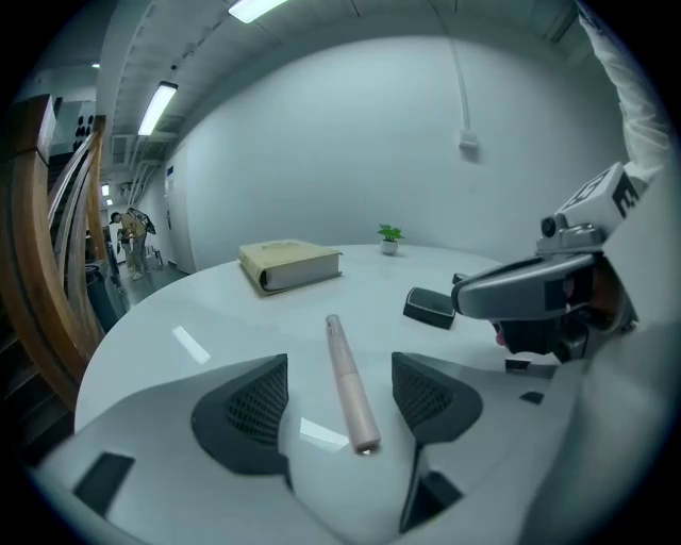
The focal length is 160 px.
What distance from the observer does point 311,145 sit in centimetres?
88.1

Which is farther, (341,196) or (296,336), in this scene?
(341,196)

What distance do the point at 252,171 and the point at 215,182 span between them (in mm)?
670

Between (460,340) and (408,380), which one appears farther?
(460,340)

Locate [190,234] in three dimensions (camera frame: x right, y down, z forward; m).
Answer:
(-2.250, -0.597, 1.891)

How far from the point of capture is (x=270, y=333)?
0.164 meters

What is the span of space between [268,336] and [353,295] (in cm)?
14.2

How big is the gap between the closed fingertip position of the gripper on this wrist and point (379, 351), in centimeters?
5.3

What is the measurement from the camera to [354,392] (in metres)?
0.109

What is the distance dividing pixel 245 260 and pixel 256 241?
120.2 cm

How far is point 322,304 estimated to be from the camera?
8.89 inches

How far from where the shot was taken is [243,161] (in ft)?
3.706

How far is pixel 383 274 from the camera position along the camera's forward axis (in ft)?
1.157

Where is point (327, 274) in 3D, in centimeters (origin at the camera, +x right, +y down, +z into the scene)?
(-2.3, 0.1, 31.0)

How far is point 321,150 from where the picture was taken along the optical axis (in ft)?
2.850

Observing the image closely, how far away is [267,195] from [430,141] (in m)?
1.165

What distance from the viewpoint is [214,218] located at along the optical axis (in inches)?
59.85

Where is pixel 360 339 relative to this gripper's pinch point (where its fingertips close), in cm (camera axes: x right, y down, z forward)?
(1.5, 1.6, 5.3)

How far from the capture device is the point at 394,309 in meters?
0.218

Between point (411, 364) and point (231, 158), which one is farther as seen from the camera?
point (231, 158)

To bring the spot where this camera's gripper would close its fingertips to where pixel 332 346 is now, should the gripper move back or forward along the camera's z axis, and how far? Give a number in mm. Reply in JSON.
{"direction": "forward", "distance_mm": 36}

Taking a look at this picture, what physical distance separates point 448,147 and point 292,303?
1.021 metres

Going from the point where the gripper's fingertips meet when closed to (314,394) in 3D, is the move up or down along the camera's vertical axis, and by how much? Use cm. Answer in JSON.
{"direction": "down", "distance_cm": 3.8}

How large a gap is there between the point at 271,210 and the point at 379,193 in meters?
0.828

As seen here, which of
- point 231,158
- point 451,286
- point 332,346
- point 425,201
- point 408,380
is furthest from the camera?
point 231,158

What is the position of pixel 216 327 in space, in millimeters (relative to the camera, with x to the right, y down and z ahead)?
(-149, 65, 162)

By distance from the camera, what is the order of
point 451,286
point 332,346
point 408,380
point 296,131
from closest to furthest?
point 408,380
point 332,346
point 451,286
point 296,131
